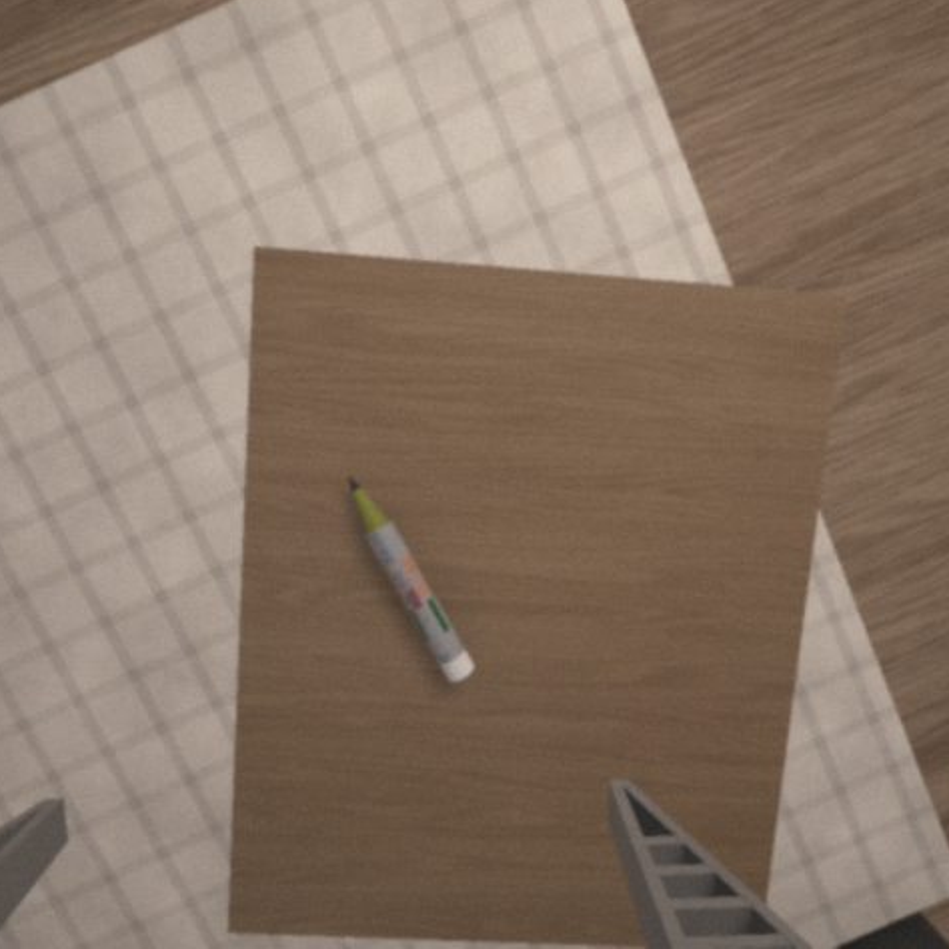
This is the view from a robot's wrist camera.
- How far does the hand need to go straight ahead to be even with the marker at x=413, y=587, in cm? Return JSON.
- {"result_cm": 22.0}
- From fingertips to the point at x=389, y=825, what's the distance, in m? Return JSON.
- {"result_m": 0.278}
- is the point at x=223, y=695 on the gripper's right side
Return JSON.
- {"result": false}
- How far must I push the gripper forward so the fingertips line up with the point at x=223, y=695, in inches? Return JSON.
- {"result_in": 9.1}
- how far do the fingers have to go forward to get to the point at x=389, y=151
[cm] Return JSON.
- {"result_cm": 23.5}
